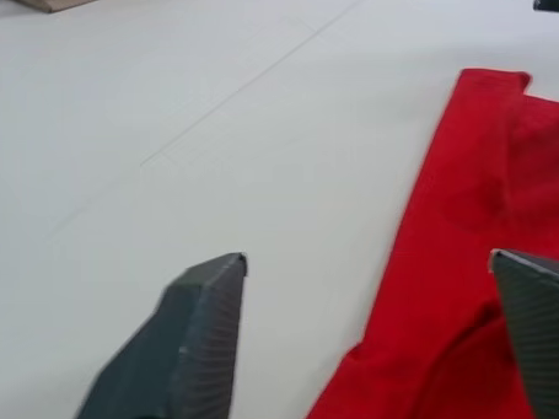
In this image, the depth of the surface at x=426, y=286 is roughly 231 mm.
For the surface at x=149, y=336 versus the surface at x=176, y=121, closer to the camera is the surface at x=149, y=336.
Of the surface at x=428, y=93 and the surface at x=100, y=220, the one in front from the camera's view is the surface at x=100, y=220.
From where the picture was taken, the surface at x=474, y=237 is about 256 mm away.
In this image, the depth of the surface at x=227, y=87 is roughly 425 mm.
